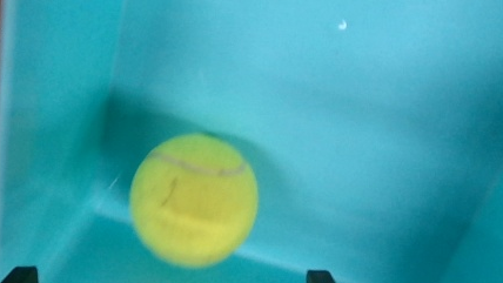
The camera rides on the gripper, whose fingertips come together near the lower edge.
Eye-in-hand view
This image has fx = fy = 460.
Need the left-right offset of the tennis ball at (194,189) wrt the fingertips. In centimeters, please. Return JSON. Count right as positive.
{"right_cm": 0.5}

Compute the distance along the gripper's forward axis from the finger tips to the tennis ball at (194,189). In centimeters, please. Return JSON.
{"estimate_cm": 8.0}

